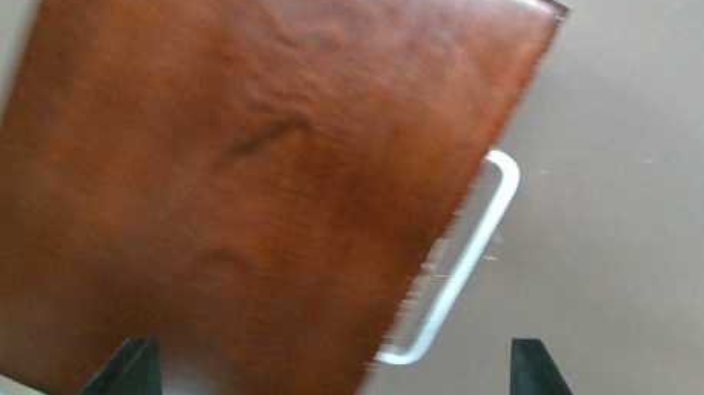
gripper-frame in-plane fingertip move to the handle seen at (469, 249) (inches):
3.9 right, 3.1 down
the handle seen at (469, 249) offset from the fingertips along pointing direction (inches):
14.9
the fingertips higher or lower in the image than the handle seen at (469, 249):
lower
